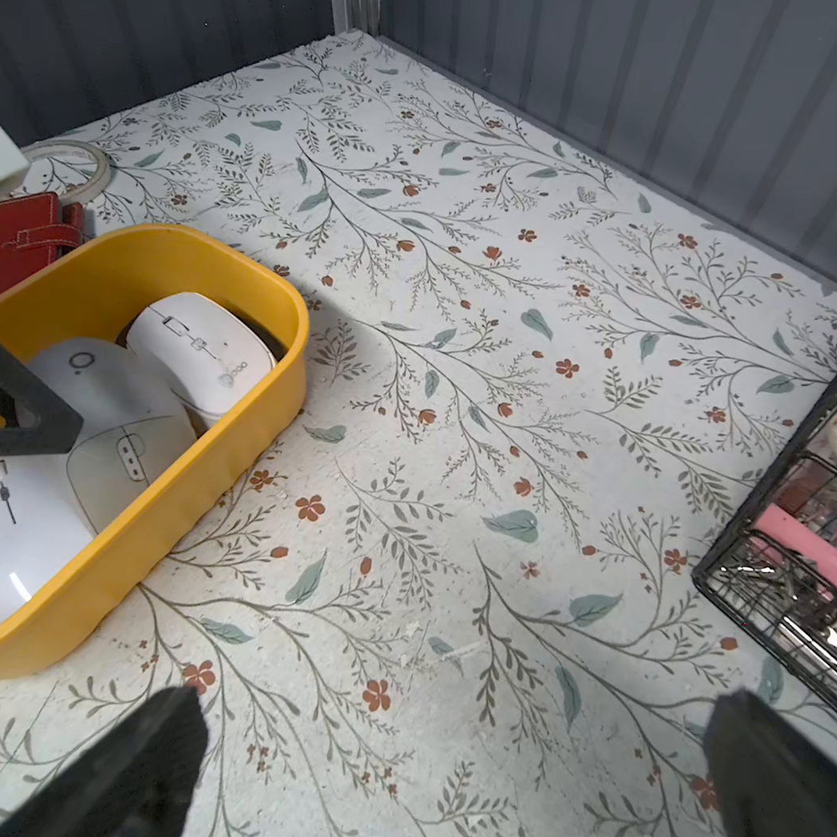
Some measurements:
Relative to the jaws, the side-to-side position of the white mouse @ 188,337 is 15.9 cm to the left.
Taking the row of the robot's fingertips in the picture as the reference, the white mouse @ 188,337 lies above it.
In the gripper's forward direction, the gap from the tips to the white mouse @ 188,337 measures 23.1 cm.
